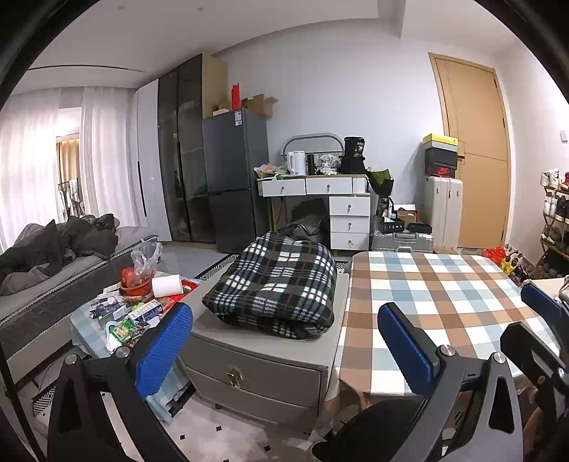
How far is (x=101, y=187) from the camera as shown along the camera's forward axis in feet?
6.556

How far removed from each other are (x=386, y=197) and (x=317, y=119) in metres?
1.028

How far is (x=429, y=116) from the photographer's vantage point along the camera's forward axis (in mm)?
1445

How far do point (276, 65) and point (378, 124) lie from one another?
1.280 meters

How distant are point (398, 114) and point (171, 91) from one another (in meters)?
2.555

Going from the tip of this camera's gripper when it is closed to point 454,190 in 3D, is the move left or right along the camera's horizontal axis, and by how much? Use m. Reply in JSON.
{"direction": "right", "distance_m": 1.269}

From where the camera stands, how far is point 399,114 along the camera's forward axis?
61.56 inches

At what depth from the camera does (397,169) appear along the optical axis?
5.769 ft

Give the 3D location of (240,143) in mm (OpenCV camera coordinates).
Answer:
(-379, -873, 1757)

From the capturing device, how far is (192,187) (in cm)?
225.0

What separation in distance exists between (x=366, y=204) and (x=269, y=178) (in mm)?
837

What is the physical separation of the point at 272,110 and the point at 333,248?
5.071 ft

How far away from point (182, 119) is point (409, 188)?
2.512m

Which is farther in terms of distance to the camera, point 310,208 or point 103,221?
point 310,208

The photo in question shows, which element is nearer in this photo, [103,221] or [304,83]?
[103,221]

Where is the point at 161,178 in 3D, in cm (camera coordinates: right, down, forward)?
(-155.5, -82.5, 239.5)

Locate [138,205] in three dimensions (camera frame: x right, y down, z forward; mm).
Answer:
(-2061, -531, 2577)

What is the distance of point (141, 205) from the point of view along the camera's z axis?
8.451 ft

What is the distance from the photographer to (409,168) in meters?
1.708

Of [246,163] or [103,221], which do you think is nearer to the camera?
[103,221]

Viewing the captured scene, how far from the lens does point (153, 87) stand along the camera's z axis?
79.71 inches

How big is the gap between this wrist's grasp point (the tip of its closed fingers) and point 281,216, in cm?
196.1

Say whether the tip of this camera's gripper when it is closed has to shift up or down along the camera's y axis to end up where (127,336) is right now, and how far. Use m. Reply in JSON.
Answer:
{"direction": "down", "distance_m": 0.181}

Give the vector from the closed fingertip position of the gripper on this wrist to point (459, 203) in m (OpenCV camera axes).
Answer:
(1.324, -0.337, 1.114)

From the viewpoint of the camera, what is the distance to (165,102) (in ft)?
6.663
